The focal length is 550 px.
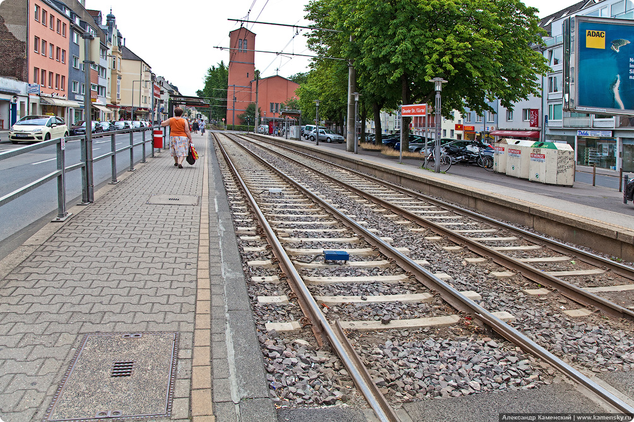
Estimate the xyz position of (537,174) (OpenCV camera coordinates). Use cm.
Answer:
(867, -142, 2147)

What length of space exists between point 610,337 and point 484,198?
26.6 feet

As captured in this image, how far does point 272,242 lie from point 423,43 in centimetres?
2105

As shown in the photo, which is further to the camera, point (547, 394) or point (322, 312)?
point (322, 312)

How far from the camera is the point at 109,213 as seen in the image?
871 centimetres

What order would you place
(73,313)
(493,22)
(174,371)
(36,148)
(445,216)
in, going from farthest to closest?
(493,22), (445,216), (36,148), (73,313), (174,371)

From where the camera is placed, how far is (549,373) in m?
3.92

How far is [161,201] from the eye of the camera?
10.2 meters

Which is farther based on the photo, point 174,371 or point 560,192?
point 560,192

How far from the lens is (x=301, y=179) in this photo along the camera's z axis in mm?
16875

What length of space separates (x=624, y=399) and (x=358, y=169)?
19.9 metres

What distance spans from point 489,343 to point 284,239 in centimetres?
415

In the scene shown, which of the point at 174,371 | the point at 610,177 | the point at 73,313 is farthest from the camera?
the point at 610,177

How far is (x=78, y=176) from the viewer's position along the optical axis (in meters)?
14.4

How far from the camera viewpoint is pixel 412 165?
2441 cm

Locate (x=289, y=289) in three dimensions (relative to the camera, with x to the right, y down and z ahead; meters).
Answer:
(-0.29, 0.82, 5.71)

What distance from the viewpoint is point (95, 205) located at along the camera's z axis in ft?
31.0

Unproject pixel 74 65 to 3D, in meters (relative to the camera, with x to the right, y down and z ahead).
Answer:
(-26.67, -16.01, 60.19)

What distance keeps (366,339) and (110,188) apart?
28.9 feet

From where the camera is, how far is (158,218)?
8539 mm

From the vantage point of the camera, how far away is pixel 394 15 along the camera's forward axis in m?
27.1

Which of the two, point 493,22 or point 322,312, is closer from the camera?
point 322,312

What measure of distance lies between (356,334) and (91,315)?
7.04ft
